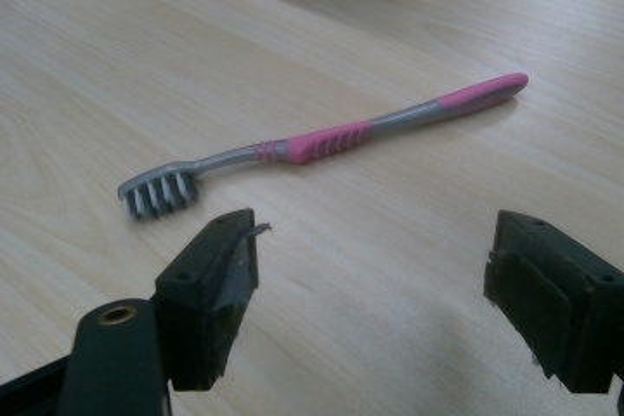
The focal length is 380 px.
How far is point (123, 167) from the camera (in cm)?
16.8
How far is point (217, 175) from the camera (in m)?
0.16
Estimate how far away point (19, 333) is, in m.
0.13
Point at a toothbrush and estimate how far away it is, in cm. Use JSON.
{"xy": [160, 193], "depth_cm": 14.9}
